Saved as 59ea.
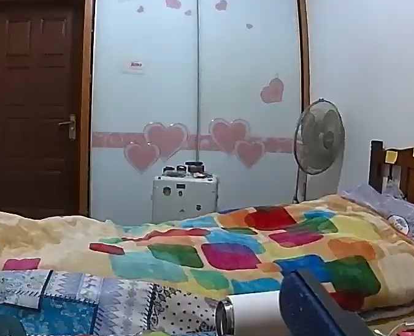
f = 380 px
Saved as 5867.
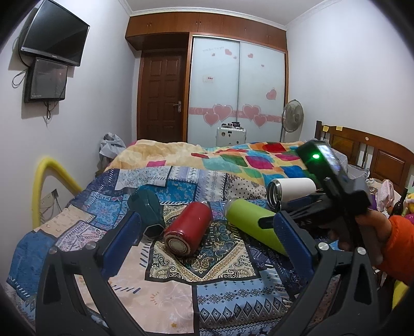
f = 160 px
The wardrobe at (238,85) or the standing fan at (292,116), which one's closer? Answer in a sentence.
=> The standing fan is closer.
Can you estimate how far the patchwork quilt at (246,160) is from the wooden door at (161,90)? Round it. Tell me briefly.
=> ~8 ft
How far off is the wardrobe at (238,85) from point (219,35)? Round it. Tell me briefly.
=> 3 ft or so.
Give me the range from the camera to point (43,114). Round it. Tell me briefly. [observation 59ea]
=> 9 ft, roughly.
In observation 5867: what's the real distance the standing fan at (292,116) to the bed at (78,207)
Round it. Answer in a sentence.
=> It's about 7 ft.
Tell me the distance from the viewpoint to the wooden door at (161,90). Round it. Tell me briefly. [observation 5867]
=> 8 ft, roughly.
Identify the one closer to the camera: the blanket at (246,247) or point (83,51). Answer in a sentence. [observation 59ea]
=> I'd say the blanket at (246,247).
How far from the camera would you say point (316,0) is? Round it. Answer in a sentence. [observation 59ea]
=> That's 8 ft.
